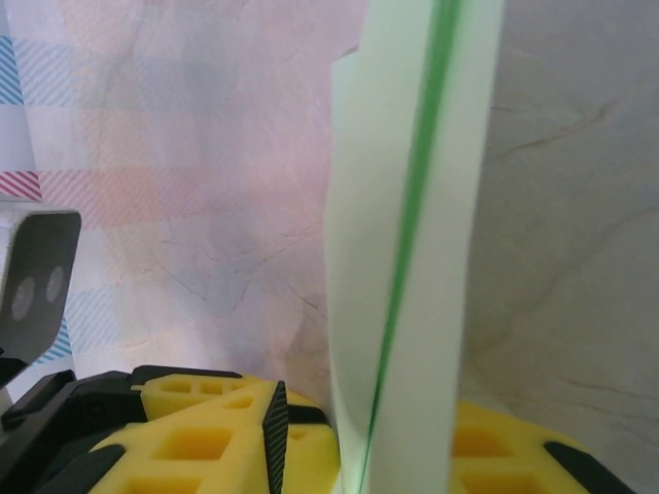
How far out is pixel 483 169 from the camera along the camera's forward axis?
86 mm

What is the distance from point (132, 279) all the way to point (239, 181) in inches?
6.53

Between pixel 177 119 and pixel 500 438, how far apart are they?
18.3 cm

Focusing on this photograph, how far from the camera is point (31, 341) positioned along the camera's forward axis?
0.110m

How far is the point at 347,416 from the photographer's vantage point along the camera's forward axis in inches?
4.61

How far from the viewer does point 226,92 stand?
6.13 inches

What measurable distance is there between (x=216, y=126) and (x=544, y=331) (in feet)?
0.453

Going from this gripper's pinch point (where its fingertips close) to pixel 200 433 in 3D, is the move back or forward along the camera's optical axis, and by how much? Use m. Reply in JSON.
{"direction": "back", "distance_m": 0.023}

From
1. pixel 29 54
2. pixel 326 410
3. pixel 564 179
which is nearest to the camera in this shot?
pixel 564 179

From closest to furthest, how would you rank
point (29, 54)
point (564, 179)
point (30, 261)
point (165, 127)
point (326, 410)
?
1. point (564, 179)
2. point (30, 261)
3. point (326, 410)
4. point (165, 127)
5. point (29, 54)

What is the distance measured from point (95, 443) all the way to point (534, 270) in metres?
0.125

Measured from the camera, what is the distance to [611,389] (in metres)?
0.075

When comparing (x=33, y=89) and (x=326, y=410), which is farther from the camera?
(x=33, y=89)

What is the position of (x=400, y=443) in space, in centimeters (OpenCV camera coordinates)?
(1.3, 3.4, 7.0)

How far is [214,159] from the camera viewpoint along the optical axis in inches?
6.69

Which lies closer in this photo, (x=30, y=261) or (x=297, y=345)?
(x=30, y=261)

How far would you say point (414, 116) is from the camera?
0.091 metres

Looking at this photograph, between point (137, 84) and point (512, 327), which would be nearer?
point (512, 327)

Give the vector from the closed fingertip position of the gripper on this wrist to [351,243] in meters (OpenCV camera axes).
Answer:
(0.006, -0.036, 0.018)

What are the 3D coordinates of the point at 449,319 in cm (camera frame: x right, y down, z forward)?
(2.9, 1.6, 9.2)

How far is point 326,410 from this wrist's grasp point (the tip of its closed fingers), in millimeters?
53

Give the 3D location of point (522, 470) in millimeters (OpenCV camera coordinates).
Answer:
(27, 31, 56)

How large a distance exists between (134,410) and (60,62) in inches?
13.01

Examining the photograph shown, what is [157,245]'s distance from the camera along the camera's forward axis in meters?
0.235

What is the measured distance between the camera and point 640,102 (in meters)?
0.065

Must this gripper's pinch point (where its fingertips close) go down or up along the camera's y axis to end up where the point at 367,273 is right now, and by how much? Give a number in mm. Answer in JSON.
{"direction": "up", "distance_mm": 29}

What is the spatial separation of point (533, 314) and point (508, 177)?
0.029m
